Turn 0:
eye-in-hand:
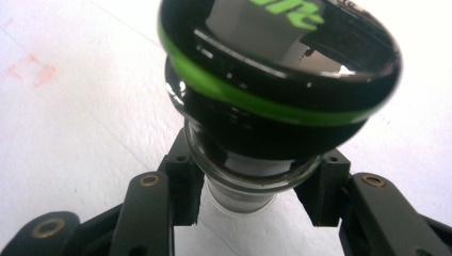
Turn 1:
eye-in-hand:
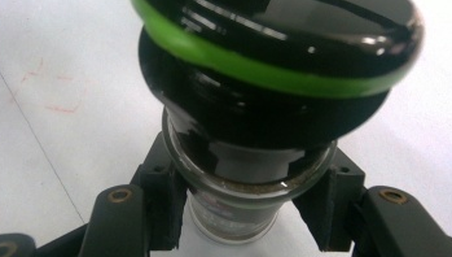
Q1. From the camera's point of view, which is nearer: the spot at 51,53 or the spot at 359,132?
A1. the spot at 359,132

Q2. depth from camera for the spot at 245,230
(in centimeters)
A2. ~9.2 cm

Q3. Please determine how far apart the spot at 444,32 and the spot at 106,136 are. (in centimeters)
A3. ~22.7 cm

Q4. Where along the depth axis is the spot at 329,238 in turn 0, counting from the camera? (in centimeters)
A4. ~14.4 cm

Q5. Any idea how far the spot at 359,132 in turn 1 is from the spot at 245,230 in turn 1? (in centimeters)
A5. ~9.7 cm

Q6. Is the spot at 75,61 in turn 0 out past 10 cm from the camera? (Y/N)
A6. Y

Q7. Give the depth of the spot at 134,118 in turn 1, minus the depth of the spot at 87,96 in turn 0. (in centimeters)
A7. -4.9 cm

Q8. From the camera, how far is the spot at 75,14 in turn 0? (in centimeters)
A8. ~26.4 cm

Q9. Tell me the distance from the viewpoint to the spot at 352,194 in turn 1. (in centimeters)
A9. ~7.4 cm

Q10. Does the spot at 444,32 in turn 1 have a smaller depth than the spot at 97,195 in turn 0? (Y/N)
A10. N

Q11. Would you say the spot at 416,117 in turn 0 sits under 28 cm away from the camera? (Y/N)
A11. Y

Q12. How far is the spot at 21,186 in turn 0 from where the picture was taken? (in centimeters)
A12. ~16.8 cm

